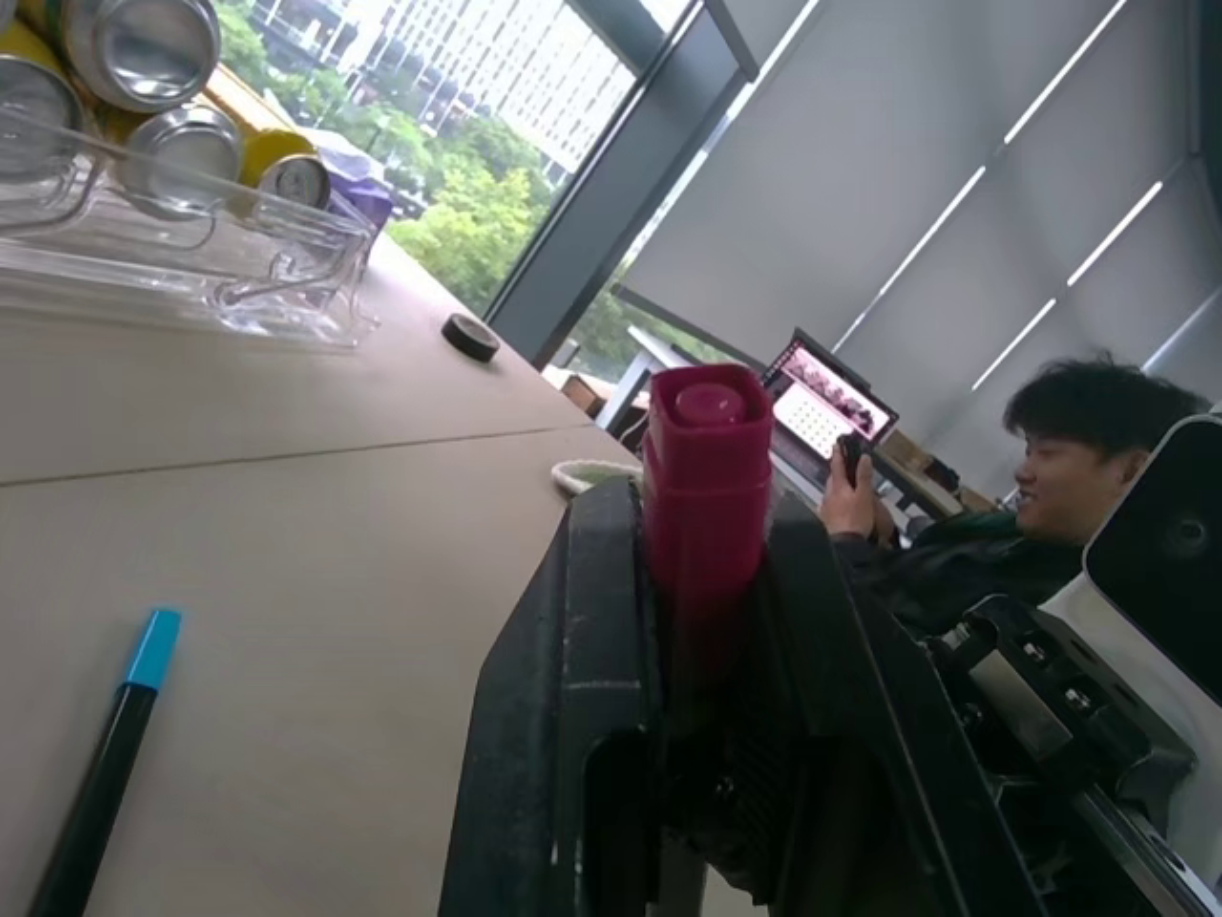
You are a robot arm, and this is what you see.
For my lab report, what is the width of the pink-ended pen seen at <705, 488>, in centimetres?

About 1.1 centimetres, judging by the image.

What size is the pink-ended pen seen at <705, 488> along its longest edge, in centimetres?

I'd put the pink-ended pen seen at <705, 488> at 2.9 centimetres.

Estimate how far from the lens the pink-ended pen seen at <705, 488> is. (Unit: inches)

It's roughly 2.5 inches from the lens.

